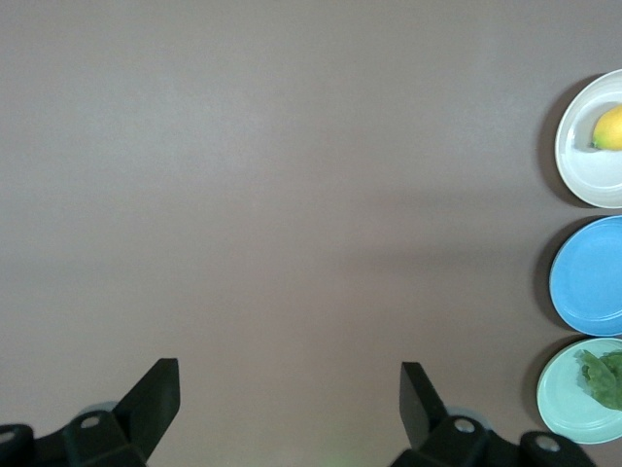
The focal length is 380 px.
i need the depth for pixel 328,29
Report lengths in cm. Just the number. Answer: 53.2
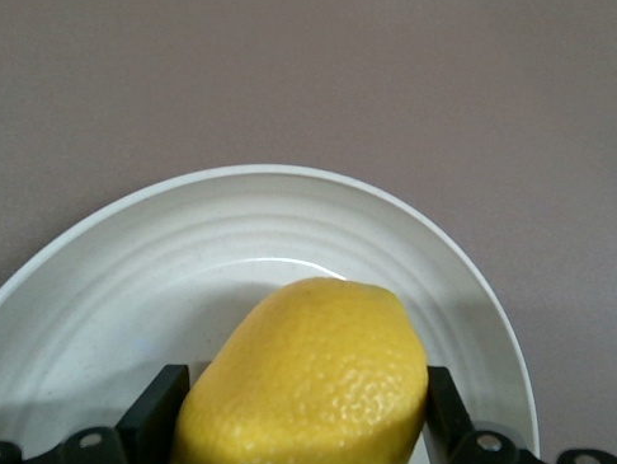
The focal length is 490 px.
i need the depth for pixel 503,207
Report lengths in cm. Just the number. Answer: 22.5
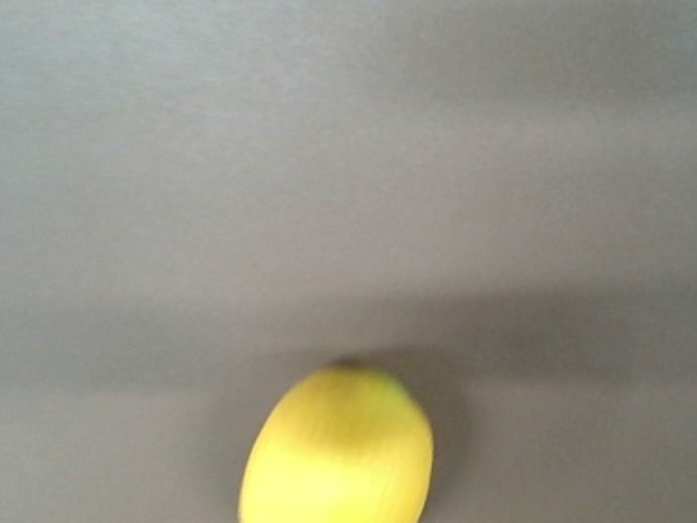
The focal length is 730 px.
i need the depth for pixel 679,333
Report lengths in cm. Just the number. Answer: 25.6
